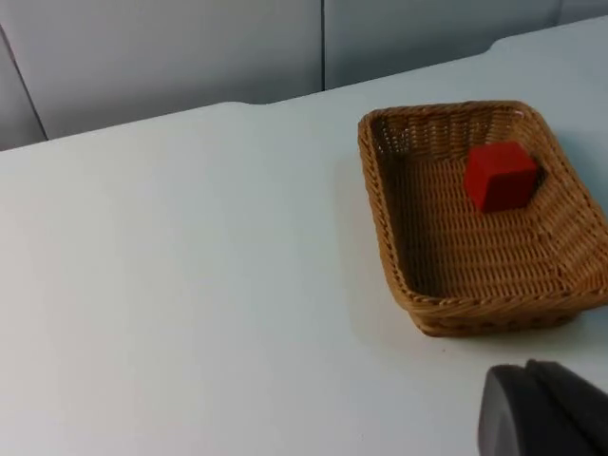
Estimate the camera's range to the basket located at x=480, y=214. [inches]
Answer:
approximately 24.2 inches
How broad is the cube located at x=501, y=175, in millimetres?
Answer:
approximately 76 millimetres
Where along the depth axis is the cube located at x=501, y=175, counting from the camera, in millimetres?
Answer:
approximately 586 millimetres
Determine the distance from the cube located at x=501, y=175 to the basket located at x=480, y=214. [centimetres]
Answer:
approximately 4.9 centimetres
